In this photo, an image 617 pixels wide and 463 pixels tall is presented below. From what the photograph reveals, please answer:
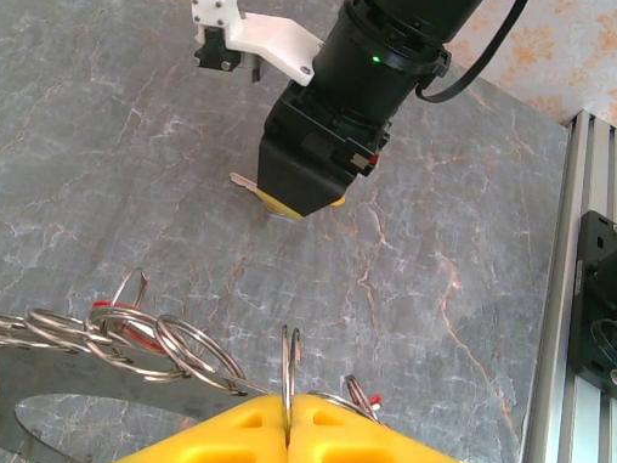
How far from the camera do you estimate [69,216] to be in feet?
0.973

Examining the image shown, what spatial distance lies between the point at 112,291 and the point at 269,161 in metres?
0.122

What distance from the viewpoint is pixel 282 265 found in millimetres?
333

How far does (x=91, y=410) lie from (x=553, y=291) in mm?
369

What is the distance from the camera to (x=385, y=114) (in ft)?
0.894

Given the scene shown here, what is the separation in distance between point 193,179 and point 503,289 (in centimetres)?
26.2

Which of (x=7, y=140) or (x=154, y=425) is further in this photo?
(x=7, y=140)

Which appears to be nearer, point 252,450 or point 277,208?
point 252,450

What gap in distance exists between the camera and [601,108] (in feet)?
2.086

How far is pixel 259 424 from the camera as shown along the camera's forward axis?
0.263ft

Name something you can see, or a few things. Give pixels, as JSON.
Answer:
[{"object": "keyring", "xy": [196, 355]}]

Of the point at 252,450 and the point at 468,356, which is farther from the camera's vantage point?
the point at 468,356

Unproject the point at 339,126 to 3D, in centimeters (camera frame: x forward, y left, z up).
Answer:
(26.5, -1.7, 5.7)

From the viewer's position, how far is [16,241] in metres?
0.275

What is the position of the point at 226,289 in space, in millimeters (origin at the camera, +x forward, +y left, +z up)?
(306, 53, -38)

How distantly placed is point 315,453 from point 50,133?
33.5 centimetres

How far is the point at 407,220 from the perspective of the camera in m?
0.404

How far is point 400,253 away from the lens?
0.379m
